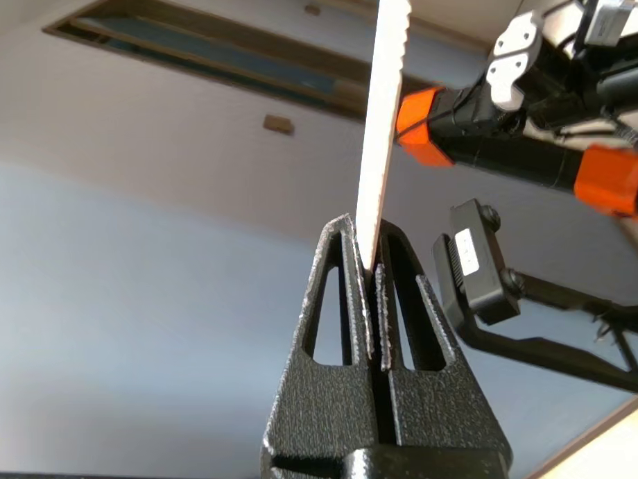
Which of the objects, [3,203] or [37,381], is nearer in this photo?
[3,203]

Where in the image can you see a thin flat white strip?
(381,119)

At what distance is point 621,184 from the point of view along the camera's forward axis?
587mm

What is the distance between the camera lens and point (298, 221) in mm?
1056

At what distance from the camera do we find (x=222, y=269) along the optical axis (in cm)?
102.7

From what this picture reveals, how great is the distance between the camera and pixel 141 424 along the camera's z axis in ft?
4.619

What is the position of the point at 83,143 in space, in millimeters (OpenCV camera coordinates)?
(-524, -214, 1001)

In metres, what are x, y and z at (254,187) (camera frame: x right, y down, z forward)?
(-0.155, -0.126, 1.087)

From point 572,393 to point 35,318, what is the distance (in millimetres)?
1534

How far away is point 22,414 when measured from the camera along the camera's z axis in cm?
134.7

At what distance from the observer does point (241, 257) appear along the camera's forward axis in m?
1.010

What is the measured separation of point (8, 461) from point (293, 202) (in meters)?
1.378

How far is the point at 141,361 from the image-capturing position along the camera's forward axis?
1.216 metres

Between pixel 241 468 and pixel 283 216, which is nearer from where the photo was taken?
pixel 283 216

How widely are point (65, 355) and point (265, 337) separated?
1.774 ft

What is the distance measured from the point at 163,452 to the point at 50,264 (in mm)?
855

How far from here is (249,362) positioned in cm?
123.2
